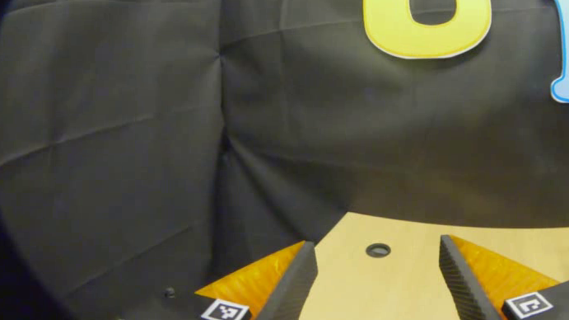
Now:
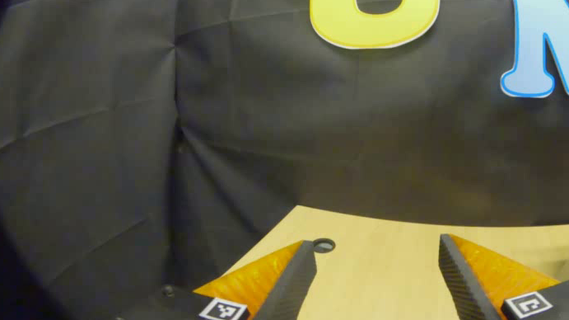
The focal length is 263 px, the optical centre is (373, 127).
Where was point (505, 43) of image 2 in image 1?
[552, 51]
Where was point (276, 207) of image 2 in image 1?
[326, 214]
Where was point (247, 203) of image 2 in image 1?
[296, 210]
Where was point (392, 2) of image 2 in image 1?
[445, 13]
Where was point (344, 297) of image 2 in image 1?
[403, 300]
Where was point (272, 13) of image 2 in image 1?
[324, 23]
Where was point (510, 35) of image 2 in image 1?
[557, 43]
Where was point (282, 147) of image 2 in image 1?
[338, 154]
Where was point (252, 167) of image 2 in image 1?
[304, 174]
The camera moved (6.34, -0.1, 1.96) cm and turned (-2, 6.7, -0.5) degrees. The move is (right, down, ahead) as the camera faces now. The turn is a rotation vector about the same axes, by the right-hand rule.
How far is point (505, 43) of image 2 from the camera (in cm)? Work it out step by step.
Match in image 1: (552, 51)
Lens distortion: too large to triangulate
Estimated depth ≈ 49.3 cm
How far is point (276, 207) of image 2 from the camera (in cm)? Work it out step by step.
Match in image 1: (326, 214)
Lens distortion: too large to triangulate
Estimated depth ≈ 73.4 cm
